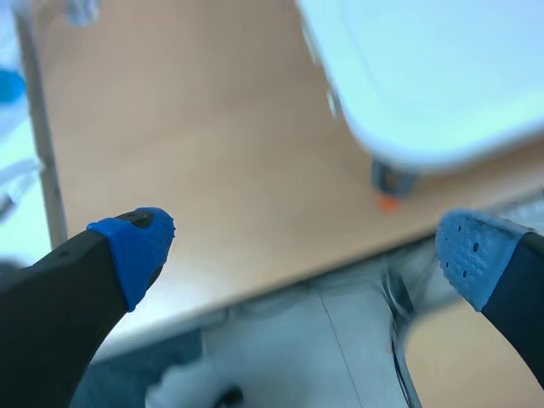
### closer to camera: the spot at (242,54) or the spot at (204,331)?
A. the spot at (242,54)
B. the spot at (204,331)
A

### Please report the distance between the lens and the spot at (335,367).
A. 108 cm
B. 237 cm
A

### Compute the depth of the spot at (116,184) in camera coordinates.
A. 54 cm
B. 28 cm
A

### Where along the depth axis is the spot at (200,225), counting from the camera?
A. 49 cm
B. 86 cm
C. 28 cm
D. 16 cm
A

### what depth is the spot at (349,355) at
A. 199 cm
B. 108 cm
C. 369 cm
B

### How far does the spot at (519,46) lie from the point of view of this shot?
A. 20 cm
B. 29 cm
A

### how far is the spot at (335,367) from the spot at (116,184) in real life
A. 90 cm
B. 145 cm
A

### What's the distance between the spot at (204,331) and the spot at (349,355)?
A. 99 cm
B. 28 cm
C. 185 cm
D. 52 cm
D

